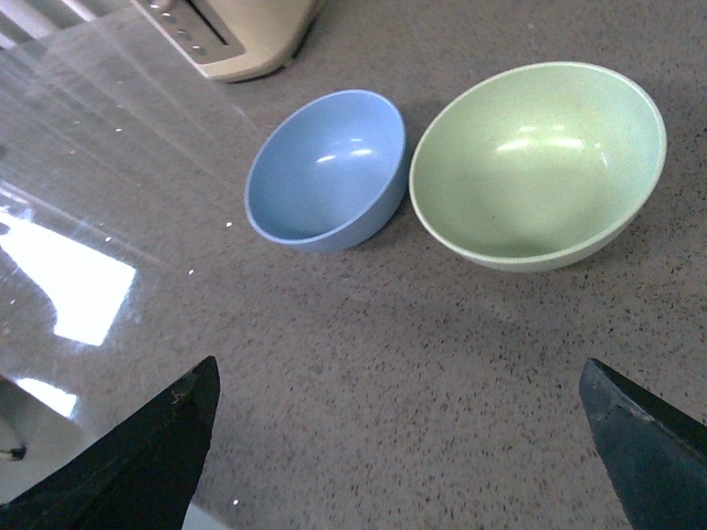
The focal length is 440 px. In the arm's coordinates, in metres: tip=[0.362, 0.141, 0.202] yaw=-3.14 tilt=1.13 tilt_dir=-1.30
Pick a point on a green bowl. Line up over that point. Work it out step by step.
Green bowl: at (538, 165)
Spot straight below the gripper: (522, 461)
Offset right in the picture ≈ 0.043 m
Offset up in the picture ≈ 0.174 m
Picture right, in the arm's axes = (cos(yaw), sin(yaw)) = (cos(-3.14), sin(-3.14)) = (-1.000, -0.002)
Picture up, in the arm's axes = (-sin(yaw), cos(yaw)) = (0.002, -1.000)
Move = offset right × picture right + offset up × picture up = 0.043 × (-1.000, -0.002) + 0.174 × (0.002, -1.000) = (-0.043, -0.174) m
Target = tip + move = (0.362, 0.141) + (-0.043, -0.174) = (0.319, -0.033) m
Length of the move = √((-0.043)² + (-0.174)²) = 0.179 m
Lined up before moving (within 0.02 m)? 0.179 ≥ 0.02, so no
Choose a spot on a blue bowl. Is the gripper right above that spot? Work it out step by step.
Blue bowl: at (327, 177)
Spot straight below the gripper: (522, 461)
Offset right in the picture ≈ -0.116 m
Offset up in the picture ≈ 0.225 m
Picture right, in the arm's axes = (cos(yaw), sin(yaw)) = (cos(-3.14), sin(-3.14)) = (-1.000, -0.002)
Picture up, in the arm's axes = (-sin(yaw), cos(yaw)) = (0.002, -1.000)
Move = offset right × picture right + offset up × picture up = -0.116 × (-1.000, -0.002) + 0.225 × (0.002, -1.000) = (0.116, -0.225) m
Target = tip + move = (0.362, 0.141) + (0.116, -0.225) = (0.478, -0.084) m
Length of the move = √(0.116² + (-0.225)²) = 0.253 m
Lined up (within 0.02 m)? 0.253 ≥ 0.02, so no
